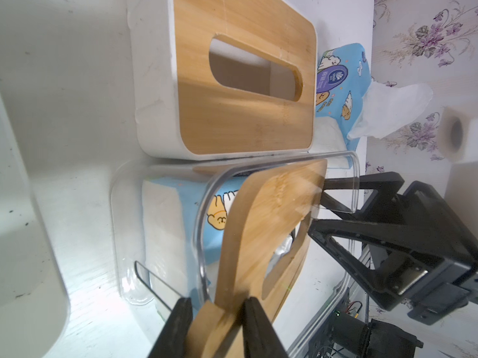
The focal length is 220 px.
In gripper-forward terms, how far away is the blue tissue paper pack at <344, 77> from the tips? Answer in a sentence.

Depth-wise, along the approach, the blue tissue paper pack at <344, 77> lies in front of the fingers by 25.7cm.

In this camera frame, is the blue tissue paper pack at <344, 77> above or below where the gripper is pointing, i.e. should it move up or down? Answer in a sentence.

For the fingers to point right at the blue tissue paper pack at <344, 77>, the wrist-cam view says move up.

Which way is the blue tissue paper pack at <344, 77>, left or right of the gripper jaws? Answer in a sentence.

Compared with the jaws, the blue tissue paper pack at <344, 77> is off to the right.

